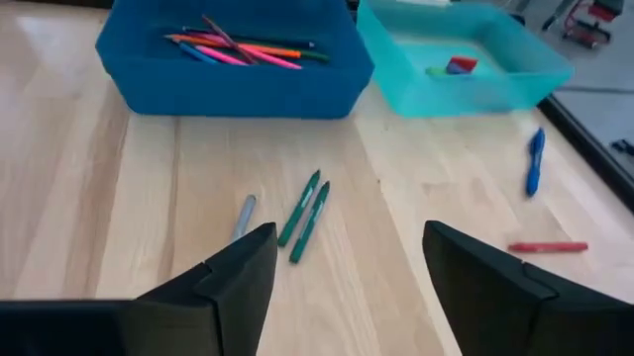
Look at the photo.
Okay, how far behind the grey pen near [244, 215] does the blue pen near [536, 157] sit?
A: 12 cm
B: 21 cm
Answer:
A
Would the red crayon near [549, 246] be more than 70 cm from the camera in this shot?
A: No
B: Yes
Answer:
A
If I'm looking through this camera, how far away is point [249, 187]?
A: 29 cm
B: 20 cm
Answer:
A
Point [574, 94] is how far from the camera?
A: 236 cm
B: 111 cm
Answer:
A
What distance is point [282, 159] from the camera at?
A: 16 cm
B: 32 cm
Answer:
B
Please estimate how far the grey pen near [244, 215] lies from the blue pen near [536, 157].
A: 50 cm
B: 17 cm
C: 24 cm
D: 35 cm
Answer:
D
